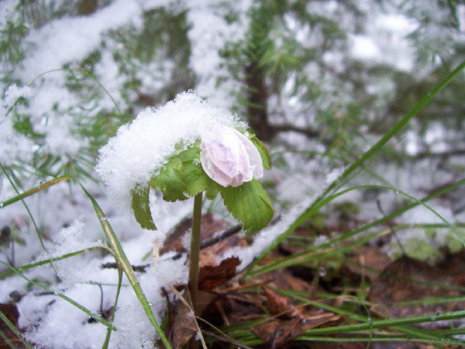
Hey, how wide's the green leaf at (182,175) in m? Reply in plain English.
Answer: About 0.012 metres.
What is the distance between the camera and the snow cap on flower at (156,141) in m? Reply in plain English.
Answer: I'd say 0.108 metres.
